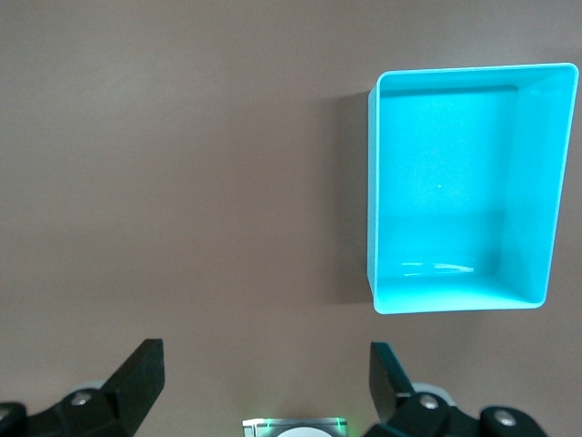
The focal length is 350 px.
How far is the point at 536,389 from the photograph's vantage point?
641 millimetres

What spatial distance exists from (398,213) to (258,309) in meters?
0.28

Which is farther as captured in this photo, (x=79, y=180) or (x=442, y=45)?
(x=79, y=180)

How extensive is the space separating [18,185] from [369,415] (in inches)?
28.73

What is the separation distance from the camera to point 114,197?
1.839 ft

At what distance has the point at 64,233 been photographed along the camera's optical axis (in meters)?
0.58

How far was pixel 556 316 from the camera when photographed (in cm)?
60.4

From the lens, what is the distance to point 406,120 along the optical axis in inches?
20.74

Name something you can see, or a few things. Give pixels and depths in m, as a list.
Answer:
- turquoise bin [537, 181]: 0.488 m

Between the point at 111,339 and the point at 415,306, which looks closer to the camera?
the point at 415,306

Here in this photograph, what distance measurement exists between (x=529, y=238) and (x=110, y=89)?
658 millimetres

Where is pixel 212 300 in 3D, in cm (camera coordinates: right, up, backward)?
(-13.9, -13.9, -60.4)

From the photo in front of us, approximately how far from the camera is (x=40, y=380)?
0.65 m

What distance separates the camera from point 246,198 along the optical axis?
1.835 ft

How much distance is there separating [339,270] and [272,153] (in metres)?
0.22

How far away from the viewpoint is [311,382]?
25.33 inches

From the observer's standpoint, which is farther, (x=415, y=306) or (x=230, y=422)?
(x=230, y=422)

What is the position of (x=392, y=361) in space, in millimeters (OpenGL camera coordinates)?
(37, -52, -129)
